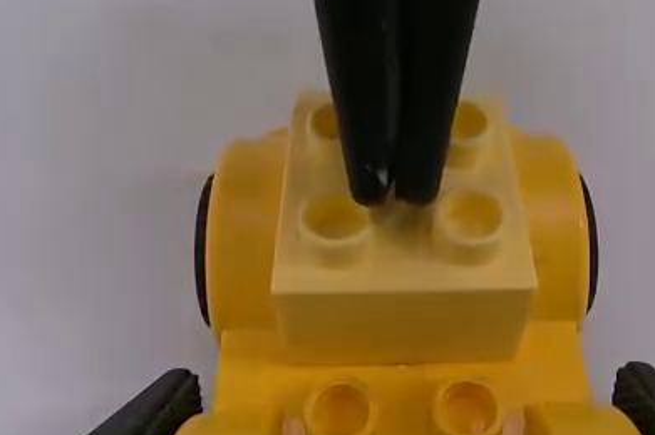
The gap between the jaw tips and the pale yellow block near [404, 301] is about 2.5 centimetres.
